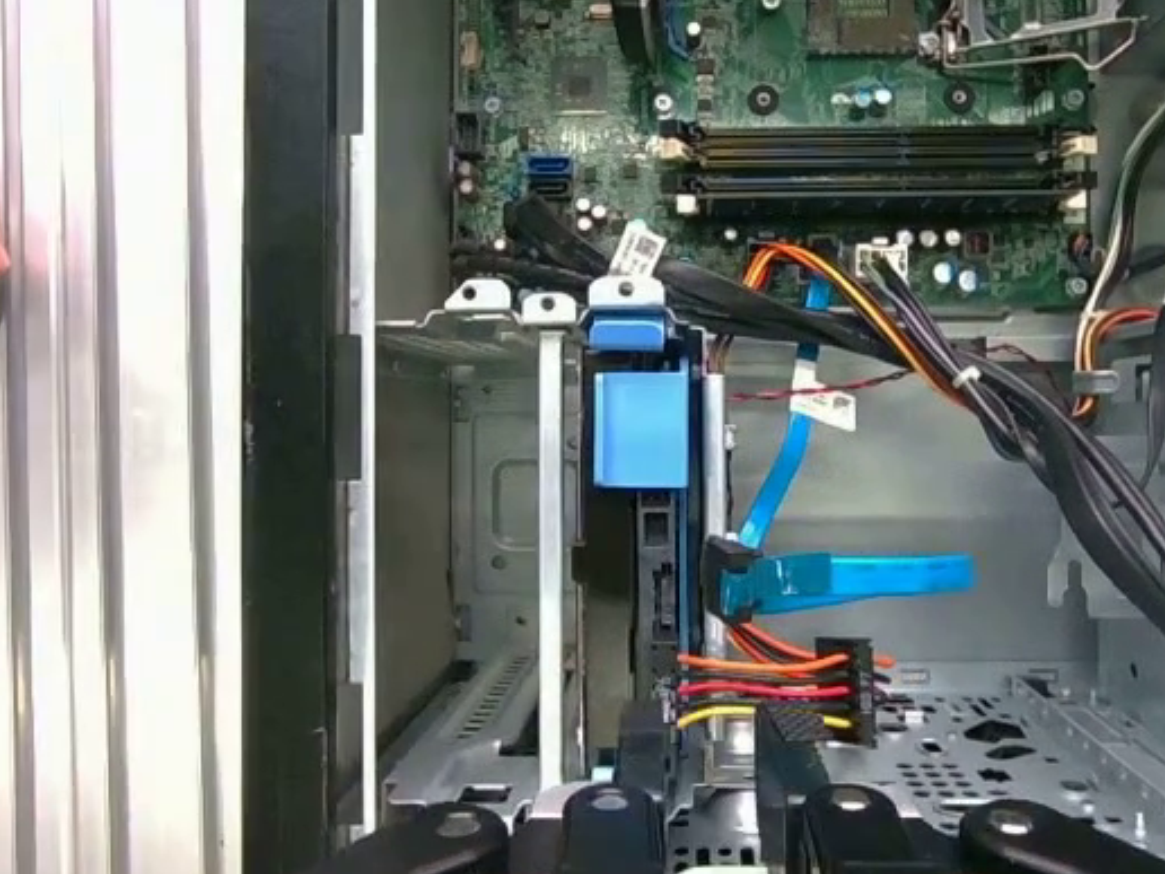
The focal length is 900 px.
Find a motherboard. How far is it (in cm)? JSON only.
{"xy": [703, 28], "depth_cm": 34.8}
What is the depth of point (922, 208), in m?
0.329
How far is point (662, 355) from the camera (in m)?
0.211
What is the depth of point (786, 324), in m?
0.287
